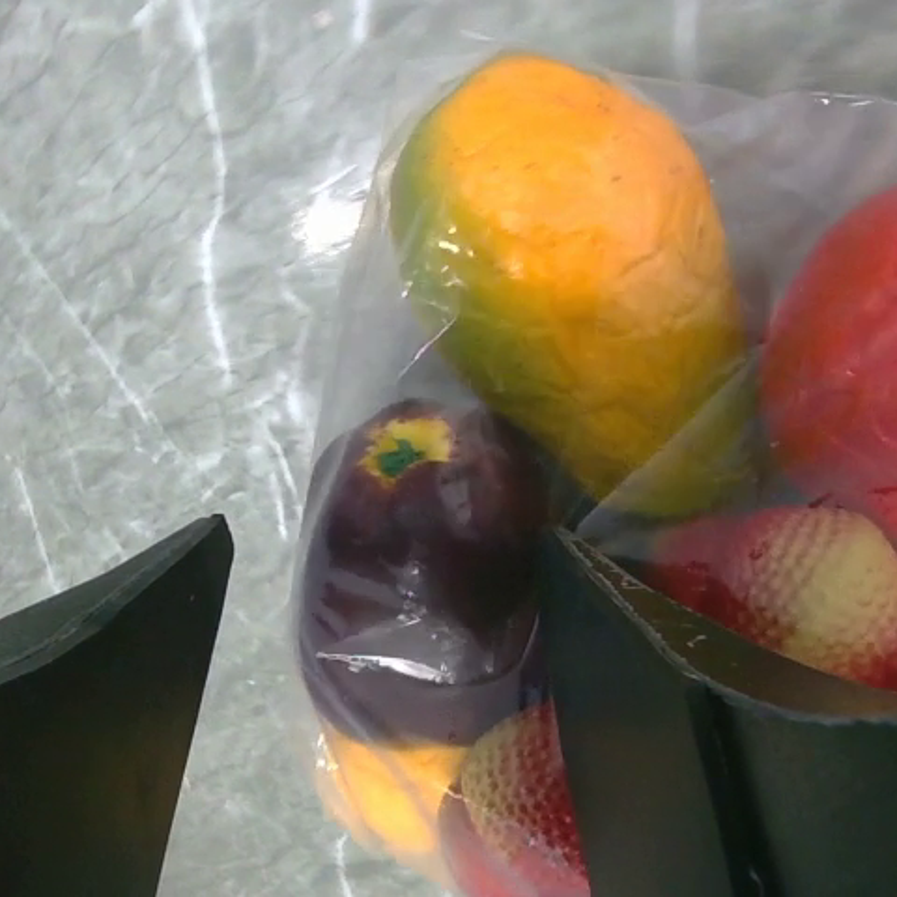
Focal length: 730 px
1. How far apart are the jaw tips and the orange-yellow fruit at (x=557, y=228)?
around 2.7 in
